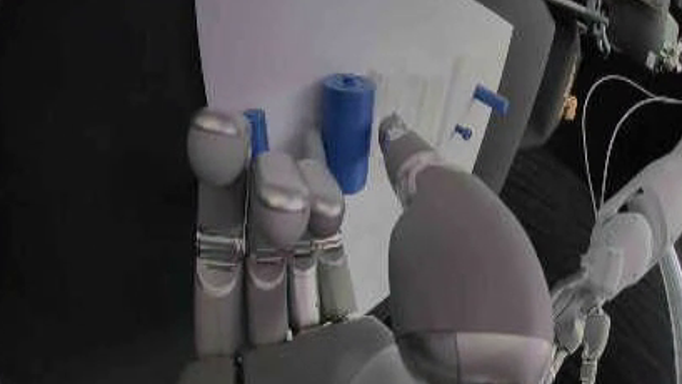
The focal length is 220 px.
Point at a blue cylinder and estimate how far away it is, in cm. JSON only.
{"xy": [347, 99], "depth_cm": 11.8}
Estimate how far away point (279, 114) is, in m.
0.129
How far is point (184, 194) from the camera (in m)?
0.116
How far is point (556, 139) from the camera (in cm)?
207.0
